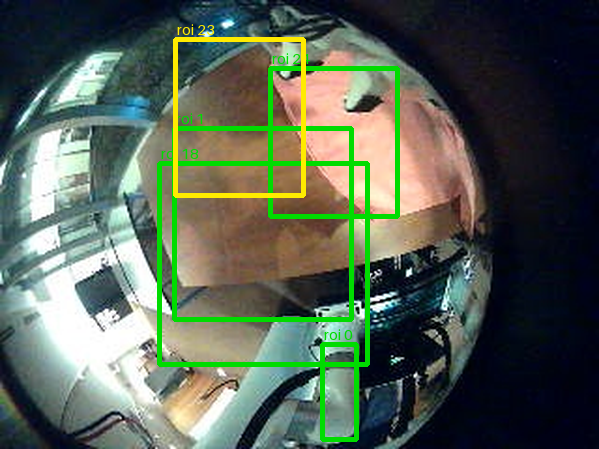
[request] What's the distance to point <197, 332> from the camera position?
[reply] 248.7 cm.
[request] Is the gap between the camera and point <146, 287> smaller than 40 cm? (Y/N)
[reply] N.
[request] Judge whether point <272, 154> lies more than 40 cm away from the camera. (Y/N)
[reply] N.
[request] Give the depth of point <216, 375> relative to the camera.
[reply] 340.9 cm.
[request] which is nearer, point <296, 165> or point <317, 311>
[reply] Point <296, 165>.
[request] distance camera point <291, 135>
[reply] 20.6 cm.
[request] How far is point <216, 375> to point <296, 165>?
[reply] 531.4 cm.
